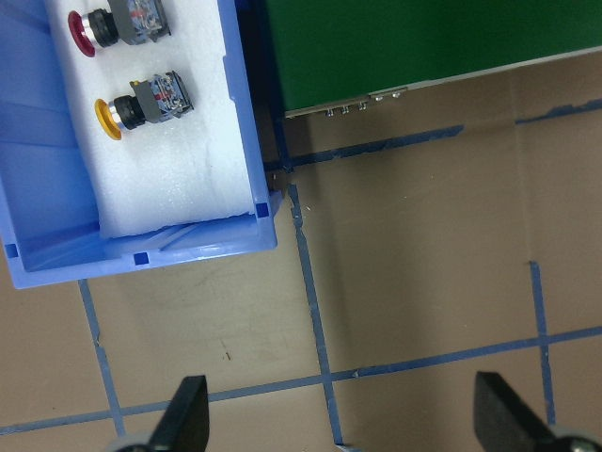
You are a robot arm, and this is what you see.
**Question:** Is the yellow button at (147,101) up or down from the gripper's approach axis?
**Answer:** up

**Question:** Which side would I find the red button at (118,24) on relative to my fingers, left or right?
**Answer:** left

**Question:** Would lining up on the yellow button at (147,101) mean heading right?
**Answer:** No

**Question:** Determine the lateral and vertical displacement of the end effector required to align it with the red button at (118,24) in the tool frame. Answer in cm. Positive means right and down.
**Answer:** (-17.6, -20.8)

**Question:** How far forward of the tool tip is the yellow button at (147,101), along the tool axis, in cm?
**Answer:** 24.7

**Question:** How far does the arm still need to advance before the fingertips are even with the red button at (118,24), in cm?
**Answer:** 24.4

